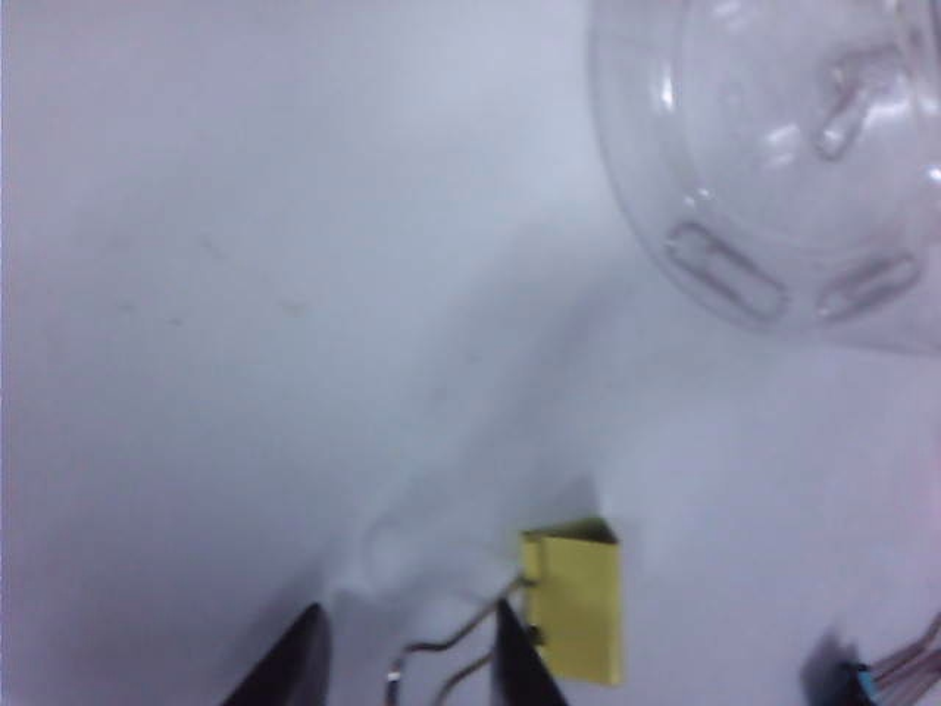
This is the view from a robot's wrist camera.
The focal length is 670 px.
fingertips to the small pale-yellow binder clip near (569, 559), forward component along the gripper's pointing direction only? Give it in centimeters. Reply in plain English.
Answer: In the pointing direction, the distance still to close between the jaws and the small pale-yellow binder clip near (569, 559) is 1.4 centimeters.
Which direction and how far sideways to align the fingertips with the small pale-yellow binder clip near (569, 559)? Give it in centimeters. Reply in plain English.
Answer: The side-to-side move that centers the gripper on the small pale-yellow binder clip near (569, 559) is 2.4 centimeters right.
